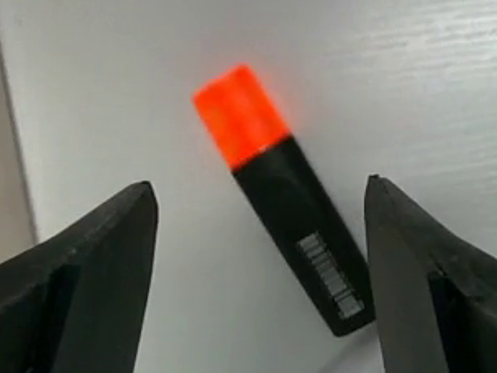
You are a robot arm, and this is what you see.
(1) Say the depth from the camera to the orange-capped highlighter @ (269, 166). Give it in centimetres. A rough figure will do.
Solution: The orange-capped highlighter @ (269, 166) sits about 24 centimetres away.
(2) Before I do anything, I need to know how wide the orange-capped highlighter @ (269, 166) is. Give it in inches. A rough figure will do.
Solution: My estimate is 1 inch.
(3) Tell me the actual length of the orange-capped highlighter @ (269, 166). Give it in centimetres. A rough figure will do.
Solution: My estimate is 11 centimetres.
